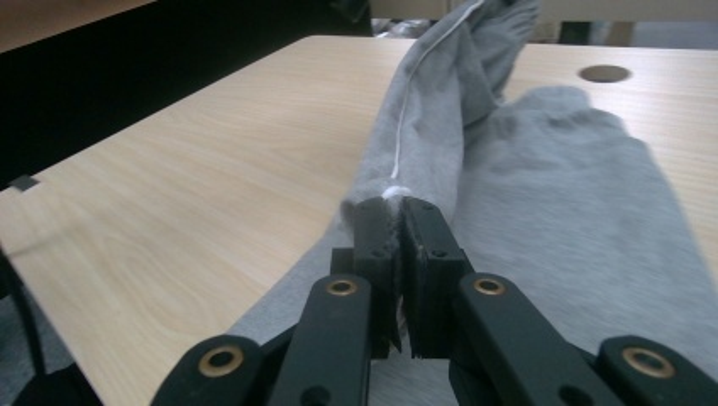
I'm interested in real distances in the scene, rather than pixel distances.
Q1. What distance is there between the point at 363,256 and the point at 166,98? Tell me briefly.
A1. Somewhere around 76.4 cm.

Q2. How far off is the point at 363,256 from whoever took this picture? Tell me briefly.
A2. Around 8.4 cm.

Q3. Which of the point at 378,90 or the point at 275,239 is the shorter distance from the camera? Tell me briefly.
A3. The point at 275,239.

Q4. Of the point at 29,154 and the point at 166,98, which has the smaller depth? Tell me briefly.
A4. Looks like the point at 29,154.

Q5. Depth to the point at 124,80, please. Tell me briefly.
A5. It's about 65.4 cm away.

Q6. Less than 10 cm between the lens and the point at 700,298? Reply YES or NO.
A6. NO

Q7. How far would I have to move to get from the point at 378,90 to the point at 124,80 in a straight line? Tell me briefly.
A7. Looks like 48.5 cm.

